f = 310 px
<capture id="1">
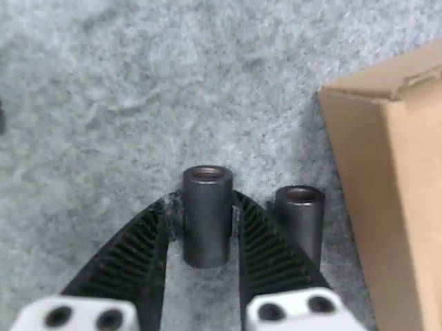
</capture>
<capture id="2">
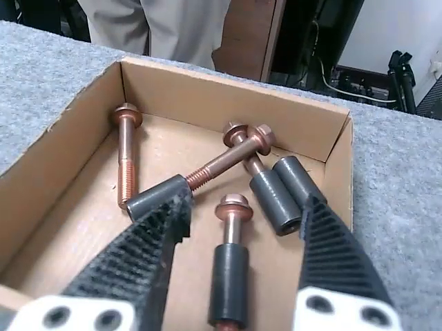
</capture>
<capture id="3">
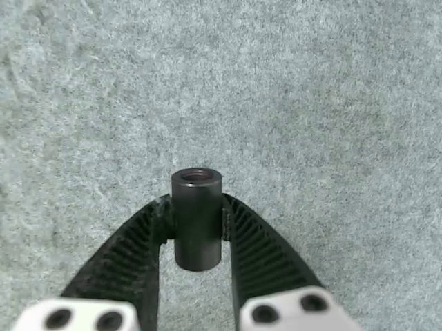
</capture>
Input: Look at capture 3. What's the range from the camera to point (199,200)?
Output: Maybe 122 millimeters.
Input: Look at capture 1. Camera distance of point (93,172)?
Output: 114 millimeters from the camera.
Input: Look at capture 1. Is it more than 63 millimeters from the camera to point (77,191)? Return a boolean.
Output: True
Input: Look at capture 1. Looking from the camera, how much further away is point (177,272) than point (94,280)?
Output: Around 45 millimeters deeper.
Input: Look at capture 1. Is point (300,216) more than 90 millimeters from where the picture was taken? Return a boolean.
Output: True
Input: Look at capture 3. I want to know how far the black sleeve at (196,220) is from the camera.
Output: Maybe 125 millimeters.
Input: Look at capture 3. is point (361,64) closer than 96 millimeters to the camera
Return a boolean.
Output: False
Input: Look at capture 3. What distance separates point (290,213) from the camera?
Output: Its depth is about 228 millimeters.
